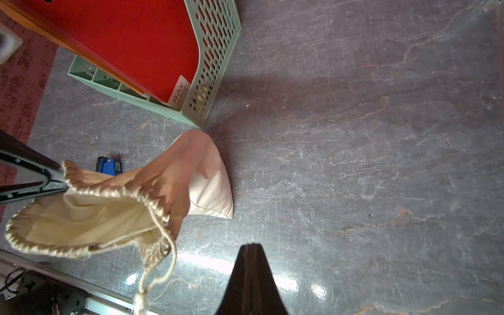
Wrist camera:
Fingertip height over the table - 26.6 cm
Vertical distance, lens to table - 36.6 cm
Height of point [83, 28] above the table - 24.3 cm
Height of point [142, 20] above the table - 19.6 cm
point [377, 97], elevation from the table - 0.0 cm
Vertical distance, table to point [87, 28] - 24.0 cm
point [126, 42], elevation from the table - 20.1 cm
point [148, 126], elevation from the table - 0.0 cm
